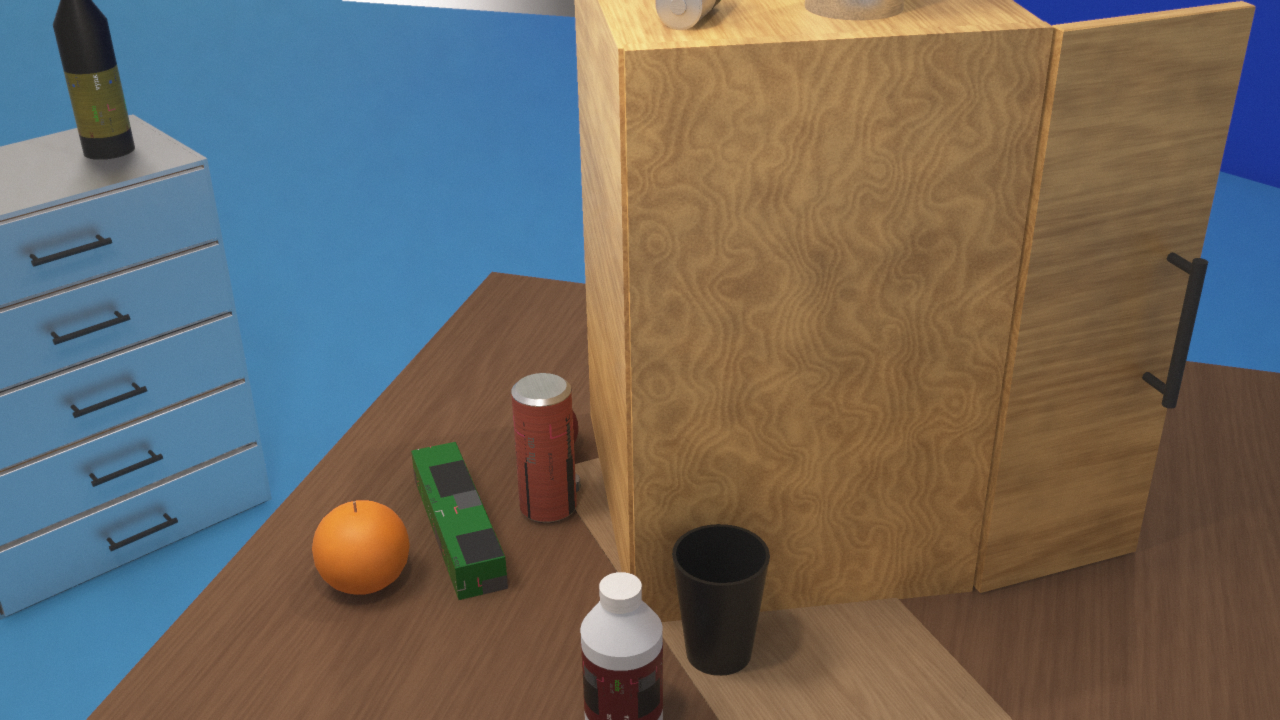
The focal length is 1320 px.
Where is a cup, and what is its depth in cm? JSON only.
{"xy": [720, 606], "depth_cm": 99.3}
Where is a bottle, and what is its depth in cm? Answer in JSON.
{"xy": [622, 654], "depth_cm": 93.3}
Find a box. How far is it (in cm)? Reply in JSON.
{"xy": [459, 521], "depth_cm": 116.2}
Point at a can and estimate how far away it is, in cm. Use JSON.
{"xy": [544, 447], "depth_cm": 116.7}
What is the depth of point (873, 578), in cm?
110.3
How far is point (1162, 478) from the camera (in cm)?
126.5
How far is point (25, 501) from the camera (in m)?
2.326
